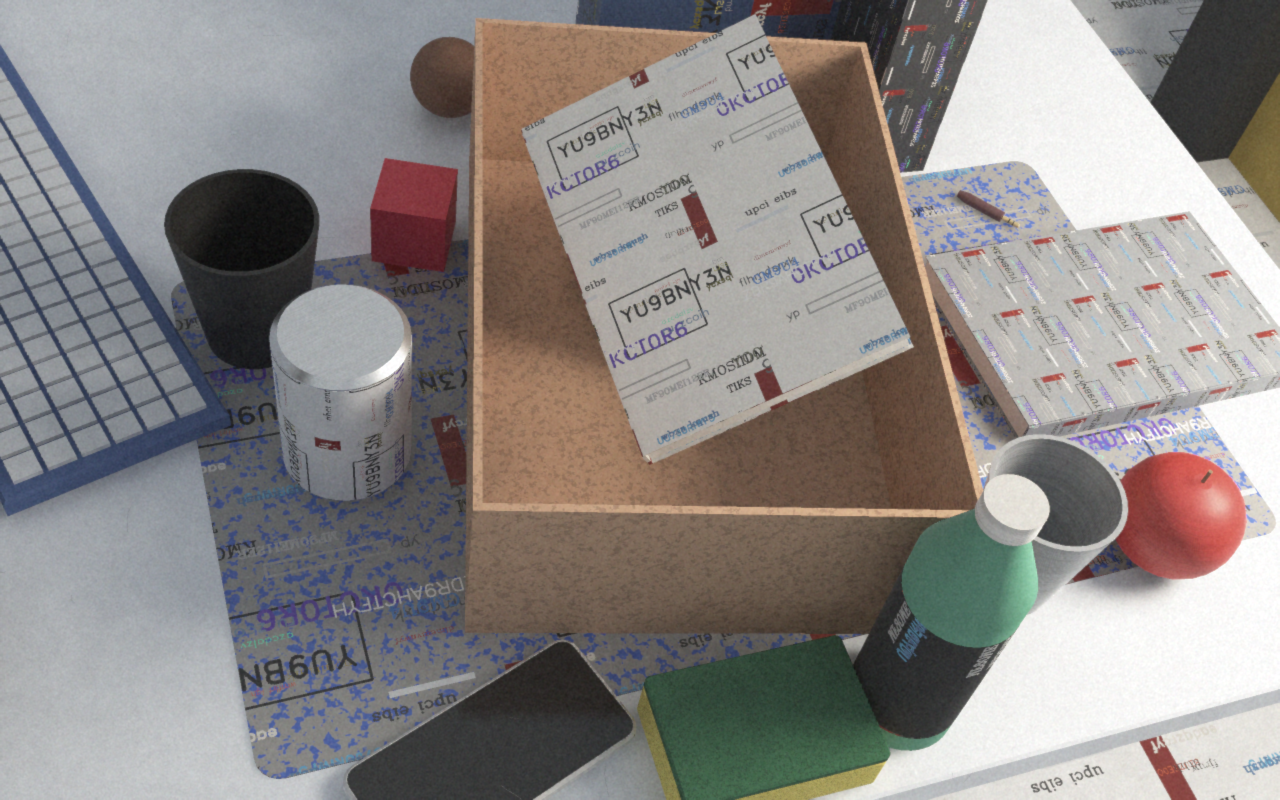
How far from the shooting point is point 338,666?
75.1cm

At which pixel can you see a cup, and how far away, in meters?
(243, 240), 0.865 meters

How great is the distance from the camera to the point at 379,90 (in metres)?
1.04

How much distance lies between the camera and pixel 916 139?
103.1cm

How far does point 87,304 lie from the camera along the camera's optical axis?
2.815 ft

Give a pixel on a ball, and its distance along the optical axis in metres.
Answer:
(444, 76), 0.987 metres

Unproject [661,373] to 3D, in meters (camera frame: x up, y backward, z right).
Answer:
(0.014, -0.768, 0.012)

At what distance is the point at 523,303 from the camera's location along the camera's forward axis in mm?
923

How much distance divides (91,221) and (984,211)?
61.5 centimetres

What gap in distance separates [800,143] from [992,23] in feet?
1.58

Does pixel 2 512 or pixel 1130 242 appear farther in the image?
pixel 1130 242

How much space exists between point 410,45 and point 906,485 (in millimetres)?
520

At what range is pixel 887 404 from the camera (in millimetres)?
871

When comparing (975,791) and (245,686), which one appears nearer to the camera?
(245,686)

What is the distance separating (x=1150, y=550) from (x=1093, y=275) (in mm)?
240

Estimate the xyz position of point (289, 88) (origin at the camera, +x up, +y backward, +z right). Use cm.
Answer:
(22.6, -102.8, -25.4)

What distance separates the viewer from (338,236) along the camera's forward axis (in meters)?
0.94

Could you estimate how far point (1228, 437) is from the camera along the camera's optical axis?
0.94m

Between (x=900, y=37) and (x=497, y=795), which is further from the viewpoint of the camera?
(x=900, y=37)
